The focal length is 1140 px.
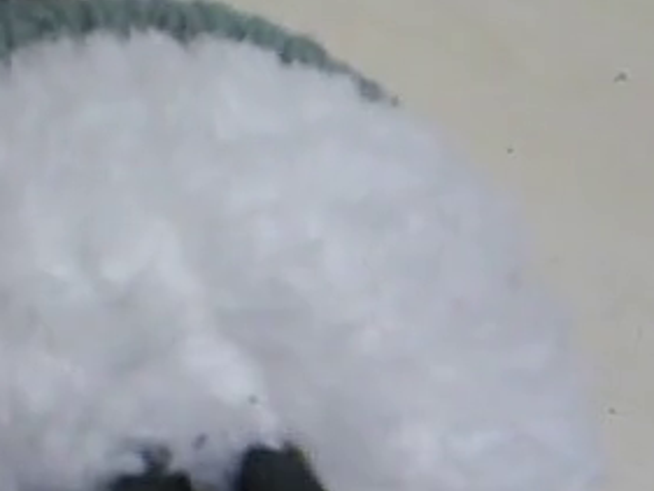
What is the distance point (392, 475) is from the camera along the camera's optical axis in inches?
4.91

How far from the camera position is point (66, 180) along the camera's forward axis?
0.402 feet

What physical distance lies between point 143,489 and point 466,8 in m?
0.270

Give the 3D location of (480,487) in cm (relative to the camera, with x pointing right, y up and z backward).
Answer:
(1.7, -2.7, -13.1)

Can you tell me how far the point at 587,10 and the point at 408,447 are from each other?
0.265m

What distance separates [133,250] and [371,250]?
0.090 feet

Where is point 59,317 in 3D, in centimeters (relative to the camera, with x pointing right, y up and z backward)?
(-2.7, -0.7, -11.6)

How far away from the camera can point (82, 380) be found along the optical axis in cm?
11.3

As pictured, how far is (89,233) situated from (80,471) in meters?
0.025

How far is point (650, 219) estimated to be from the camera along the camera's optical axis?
0.354 meters

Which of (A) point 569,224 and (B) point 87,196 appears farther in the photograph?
(A) point 569,224

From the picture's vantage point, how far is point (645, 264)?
0.350 meters

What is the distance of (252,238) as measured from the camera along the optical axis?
0.402ft

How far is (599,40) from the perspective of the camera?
36.3cm

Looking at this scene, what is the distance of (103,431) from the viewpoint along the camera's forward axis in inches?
4.37

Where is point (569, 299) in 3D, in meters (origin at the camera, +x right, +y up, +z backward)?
(0.068, -0.015, -0.339)

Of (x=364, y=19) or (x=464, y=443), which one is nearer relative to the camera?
(x=464, y=443)

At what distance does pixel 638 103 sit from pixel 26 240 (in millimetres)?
277

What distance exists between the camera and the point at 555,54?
1.172 feet

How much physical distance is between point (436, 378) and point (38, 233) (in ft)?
0.154
